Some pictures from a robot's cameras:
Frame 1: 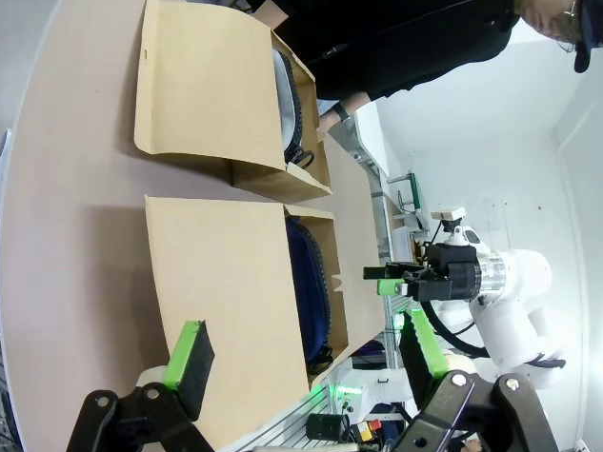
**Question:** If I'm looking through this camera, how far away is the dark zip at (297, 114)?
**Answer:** 51.4 cm

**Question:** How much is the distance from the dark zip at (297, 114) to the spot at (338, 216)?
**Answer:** 40.7 cm

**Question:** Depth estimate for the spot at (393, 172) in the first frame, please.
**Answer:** 231.3 cm

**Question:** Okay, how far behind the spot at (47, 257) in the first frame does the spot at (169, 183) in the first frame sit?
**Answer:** 14.6 cm

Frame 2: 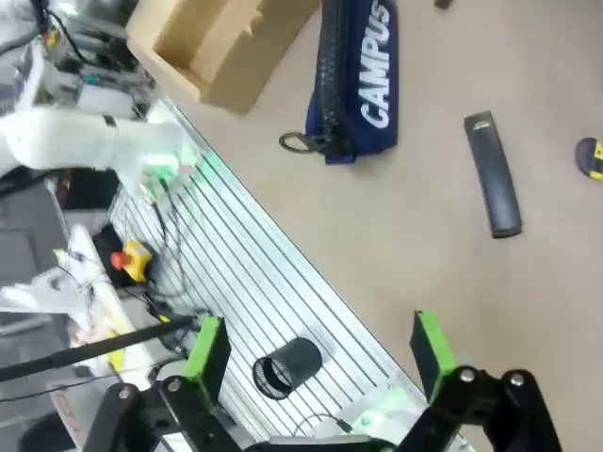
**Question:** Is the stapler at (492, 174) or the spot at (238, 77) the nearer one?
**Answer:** the stapler at (492, 174)

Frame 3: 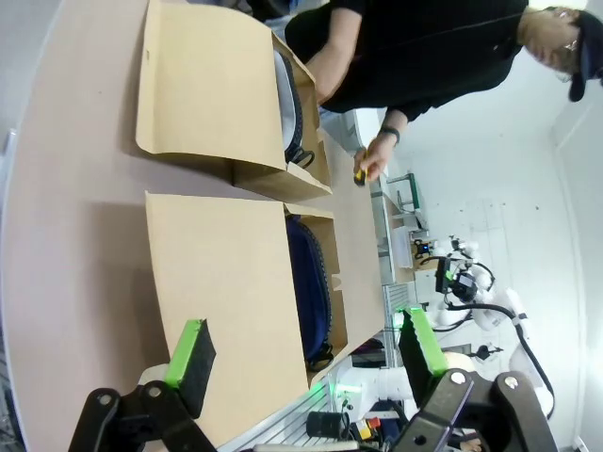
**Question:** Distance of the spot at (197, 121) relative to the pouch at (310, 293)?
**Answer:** 27.0 cm

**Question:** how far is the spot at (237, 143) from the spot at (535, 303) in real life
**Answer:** 382.5 cm

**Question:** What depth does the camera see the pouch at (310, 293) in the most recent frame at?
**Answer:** 46.9 cm

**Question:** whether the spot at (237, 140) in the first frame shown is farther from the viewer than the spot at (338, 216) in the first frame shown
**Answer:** no

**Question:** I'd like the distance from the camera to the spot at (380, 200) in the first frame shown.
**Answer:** 221.7 cm

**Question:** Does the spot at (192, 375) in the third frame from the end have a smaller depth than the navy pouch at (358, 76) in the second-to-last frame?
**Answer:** yes

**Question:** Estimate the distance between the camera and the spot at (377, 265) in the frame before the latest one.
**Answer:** 36.6 cm

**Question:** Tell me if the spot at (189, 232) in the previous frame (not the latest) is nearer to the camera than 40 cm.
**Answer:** no

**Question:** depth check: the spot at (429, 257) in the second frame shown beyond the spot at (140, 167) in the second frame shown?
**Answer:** no

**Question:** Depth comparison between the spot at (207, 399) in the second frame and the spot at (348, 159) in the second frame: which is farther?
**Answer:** the spot at (348, 159) in the second frame

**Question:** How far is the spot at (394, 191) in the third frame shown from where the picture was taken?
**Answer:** 242.1 cm

